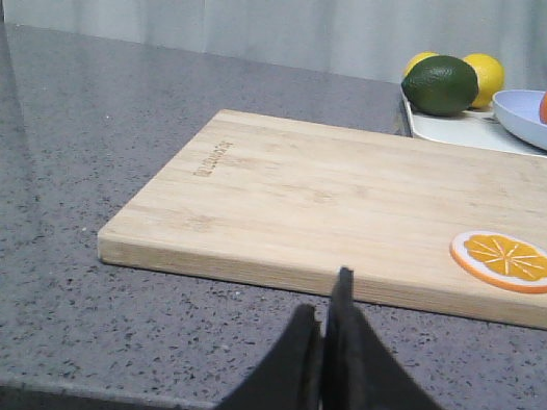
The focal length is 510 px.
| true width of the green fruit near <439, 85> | 76 millimeters |
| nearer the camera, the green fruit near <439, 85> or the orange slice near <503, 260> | the orange slice |
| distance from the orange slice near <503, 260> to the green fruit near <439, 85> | 342 millimeters |
